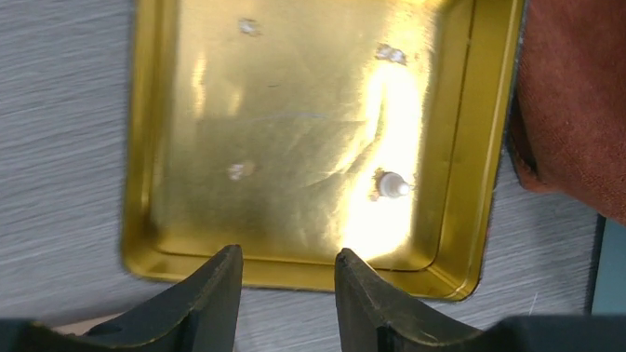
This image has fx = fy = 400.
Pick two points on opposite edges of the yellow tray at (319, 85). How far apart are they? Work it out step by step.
Physical size ≈ 16.9 cm
Opposite edges: (131, 114), (500, 140)
Size in the image = sqrt((500 - 131)^2 + (140 - 114)^2) = 370 px
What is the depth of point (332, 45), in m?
0.220
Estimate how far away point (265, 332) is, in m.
0.242
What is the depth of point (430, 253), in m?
0.235
